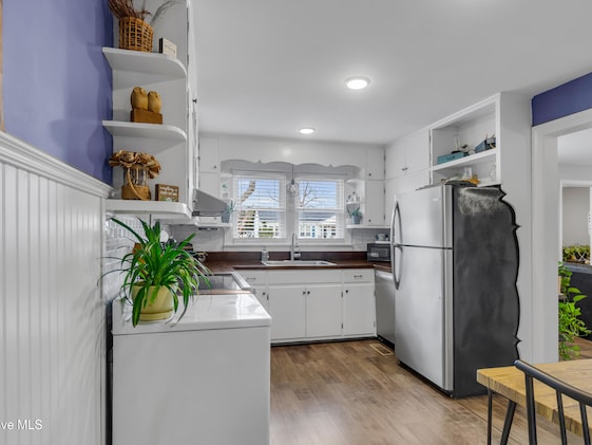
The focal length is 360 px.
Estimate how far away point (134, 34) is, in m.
1.440
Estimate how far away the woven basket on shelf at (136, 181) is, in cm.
147.6
